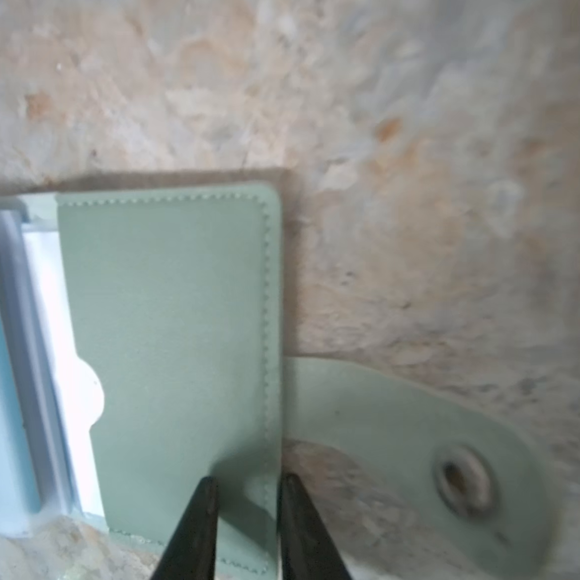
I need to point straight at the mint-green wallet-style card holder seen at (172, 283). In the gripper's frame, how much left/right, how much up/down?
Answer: Left by 1.7cm, up by 5.3cm
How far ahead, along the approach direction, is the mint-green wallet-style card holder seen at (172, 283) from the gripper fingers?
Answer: 1.8cm
